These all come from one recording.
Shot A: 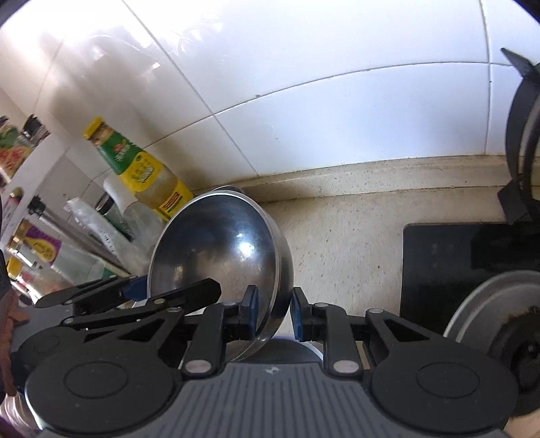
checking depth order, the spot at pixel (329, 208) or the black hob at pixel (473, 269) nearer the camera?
the black hob at pixel (473, 269)
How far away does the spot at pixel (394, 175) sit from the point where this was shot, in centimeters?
approximately 28.6 centimetres
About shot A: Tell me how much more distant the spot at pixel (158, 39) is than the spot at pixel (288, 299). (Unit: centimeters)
approximately 7.6 centimetres
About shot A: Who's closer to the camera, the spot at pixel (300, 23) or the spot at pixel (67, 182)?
the spot at pixel (300, 23)
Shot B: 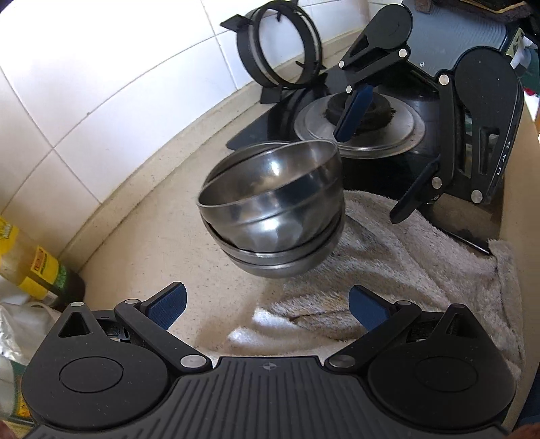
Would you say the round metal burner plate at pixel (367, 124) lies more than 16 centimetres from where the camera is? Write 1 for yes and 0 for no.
1
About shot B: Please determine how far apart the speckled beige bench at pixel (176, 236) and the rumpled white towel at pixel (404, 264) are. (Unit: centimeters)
approximately 25.2 centimetres
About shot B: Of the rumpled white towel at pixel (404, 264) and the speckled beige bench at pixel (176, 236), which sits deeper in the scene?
the speckled beige bench
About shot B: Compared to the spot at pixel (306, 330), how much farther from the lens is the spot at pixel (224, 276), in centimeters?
approximately 6.0 centimetres
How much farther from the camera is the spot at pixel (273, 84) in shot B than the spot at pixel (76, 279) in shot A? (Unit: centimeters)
12.9 centimetres
